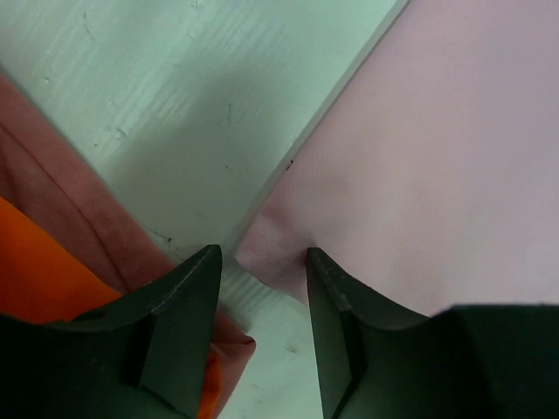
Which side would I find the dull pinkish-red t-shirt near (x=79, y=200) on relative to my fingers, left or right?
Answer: Pretty sure it's left.
